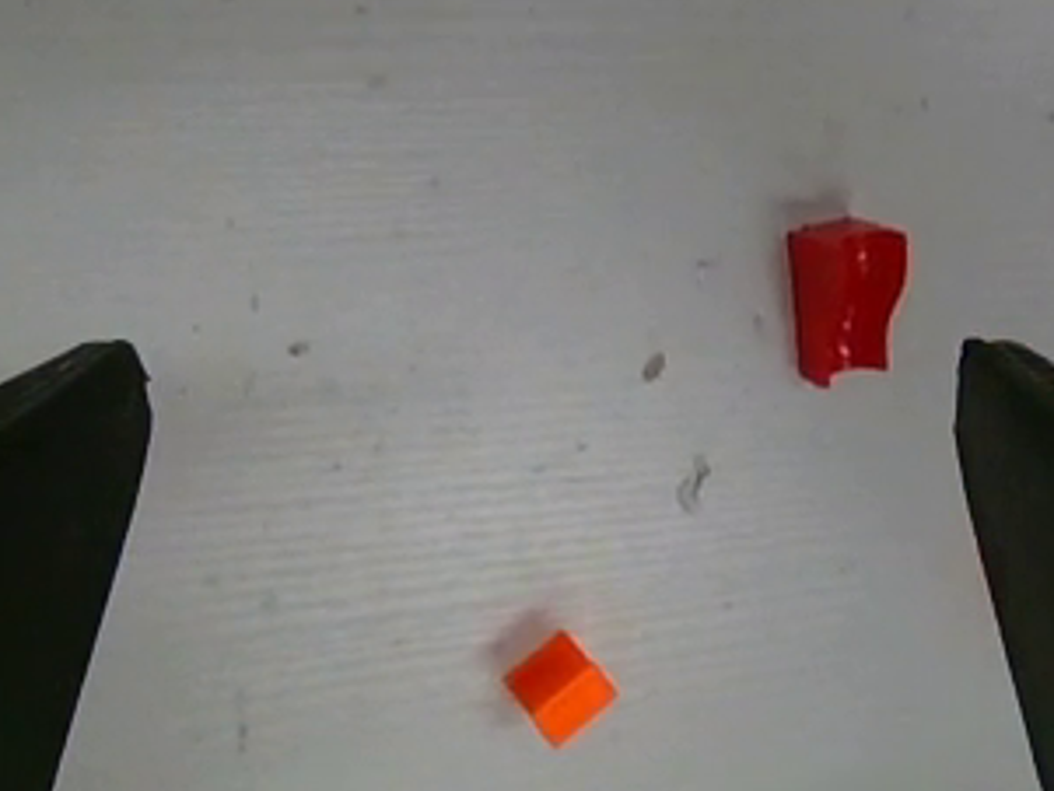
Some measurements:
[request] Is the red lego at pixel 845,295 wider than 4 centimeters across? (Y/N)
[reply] N
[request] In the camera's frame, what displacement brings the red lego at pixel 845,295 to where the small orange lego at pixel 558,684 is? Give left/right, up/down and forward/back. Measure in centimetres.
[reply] Left: 5.6 centimeters, down: 7.4 centimeters, back: 0.9 centimeters
